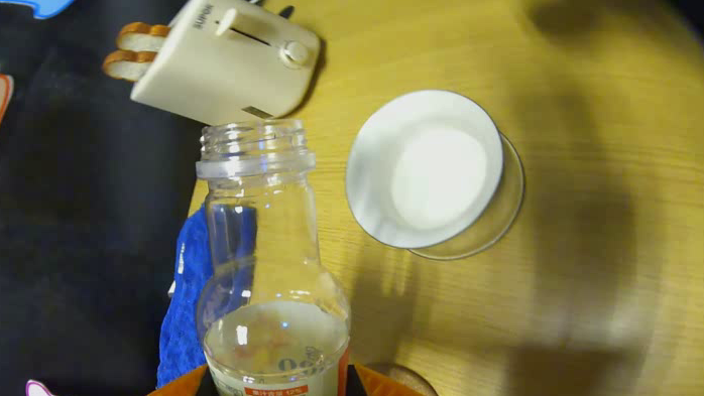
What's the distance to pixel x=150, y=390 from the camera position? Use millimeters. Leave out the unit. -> 384
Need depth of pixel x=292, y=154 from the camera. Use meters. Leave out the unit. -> 0.091
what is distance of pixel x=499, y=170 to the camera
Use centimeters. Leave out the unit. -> 13.3
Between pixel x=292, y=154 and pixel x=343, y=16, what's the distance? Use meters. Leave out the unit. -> 0.353
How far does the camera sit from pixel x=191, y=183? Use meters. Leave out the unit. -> 0.471
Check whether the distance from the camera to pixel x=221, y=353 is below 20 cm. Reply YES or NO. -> YES
